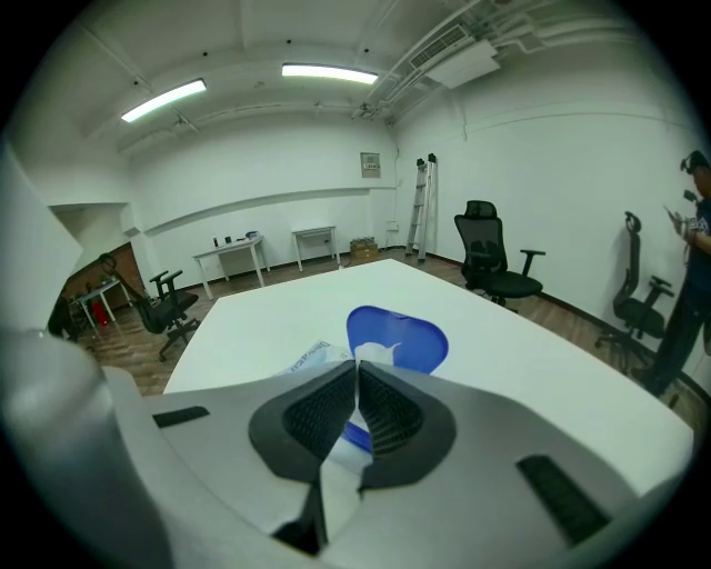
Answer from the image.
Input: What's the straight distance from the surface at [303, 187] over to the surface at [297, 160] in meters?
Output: The vector from the surface at [303, 187] to the surface at [297, 160] has a length of 0.52 m.
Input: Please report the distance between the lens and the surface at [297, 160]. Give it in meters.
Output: In this image, the depth of the surface at [297, 160] is roughly 2.58 m.
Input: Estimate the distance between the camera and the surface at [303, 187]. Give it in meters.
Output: From where the picture was taken, the surface at [303, 187] is about 2.82 m away.
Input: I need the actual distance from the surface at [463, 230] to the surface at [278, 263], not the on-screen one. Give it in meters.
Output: Going straight from the surface at [463, 230] to the surface at [278, 263] covers 3.19 m.
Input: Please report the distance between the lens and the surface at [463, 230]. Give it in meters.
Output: The camera sees the surface at [463, 230] at a depth of 1.34 m.
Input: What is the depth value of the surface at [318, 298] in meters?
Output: From where the picture was taken, the surface at [318, 298] is about 0.38 m away.
